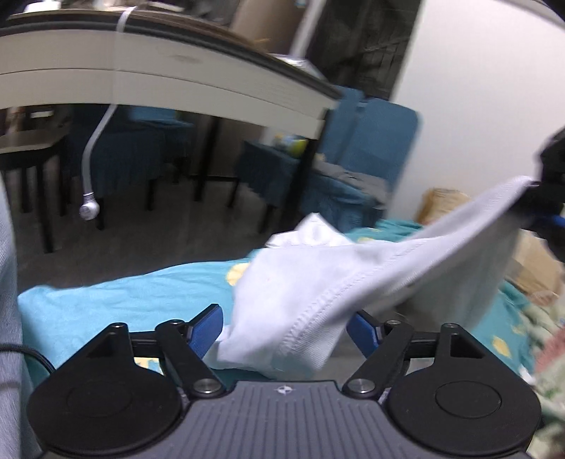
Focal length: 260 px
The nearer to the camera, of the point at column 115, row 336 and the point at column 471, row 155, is the point at column 115, row 336.
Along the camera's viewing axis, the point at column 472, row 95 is 0.935m out.
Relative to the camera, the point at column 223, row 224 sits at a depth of 1.382m.
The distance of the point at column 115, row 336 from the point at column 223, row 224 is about 1.340m.
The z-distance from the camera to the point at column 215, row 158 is 1.693m.
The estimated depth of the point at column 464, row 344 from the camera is 0.077m.
